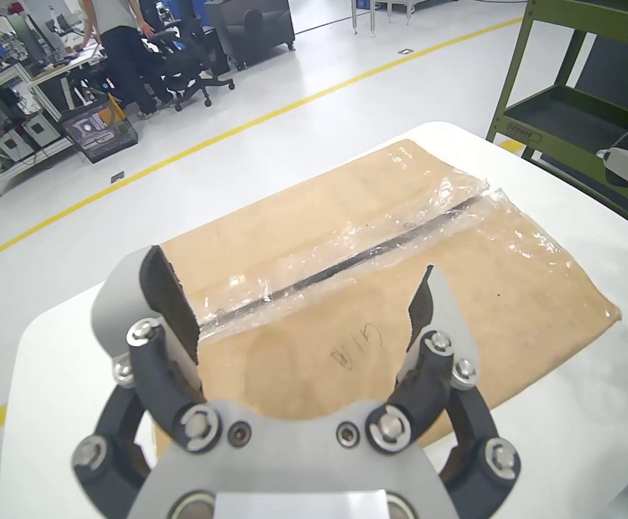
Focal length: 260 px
farther target (the spot at (227, 23), the spot at (107, 38)): The spot at (227, 23)
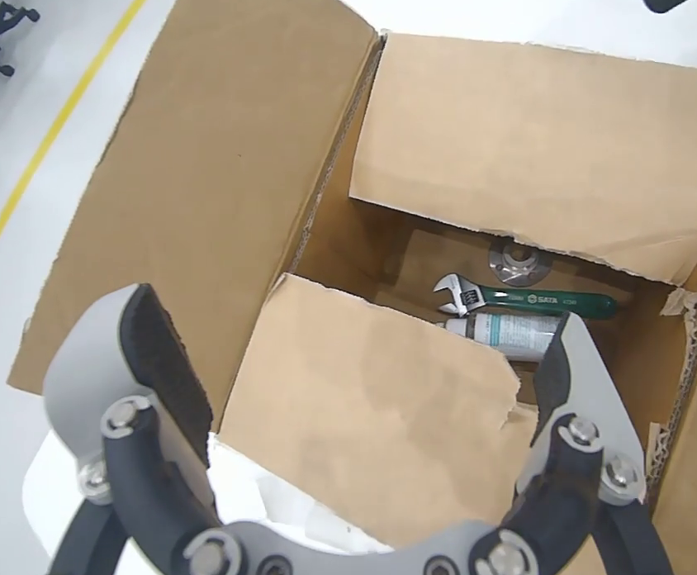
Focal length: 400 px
farther target (the spot at (50, 11), the spot at (2, 446)): The spot at (50, 11)
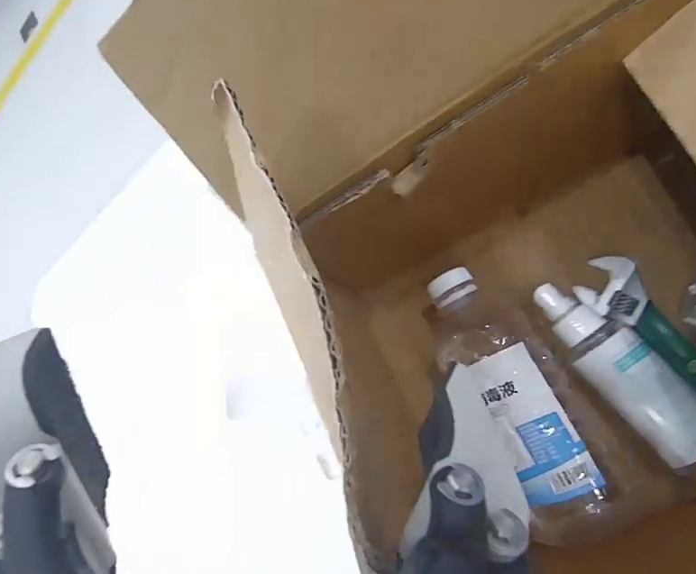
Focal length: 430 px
farther target (the spot at (179, 0), the spot at (451, 123)): The spot at (451, 123)
